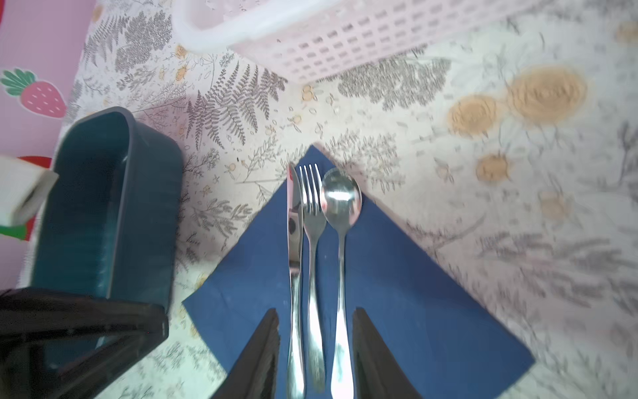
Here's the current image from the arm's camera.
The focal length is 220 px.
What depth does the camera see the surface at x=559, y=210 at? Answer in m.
Maybe 0.137m.
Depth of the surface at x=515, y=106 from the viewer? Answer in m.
It's 0.154m away.
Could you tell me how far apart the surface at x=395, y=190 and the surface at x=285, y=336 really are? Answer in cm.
Approximately 14.6cm.
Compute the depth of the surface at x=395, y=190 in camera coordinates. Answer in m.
Roughly 0.176m.
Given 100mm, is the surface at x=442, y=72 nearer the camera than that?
no
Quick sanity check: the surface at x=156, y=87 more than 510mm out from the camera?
no
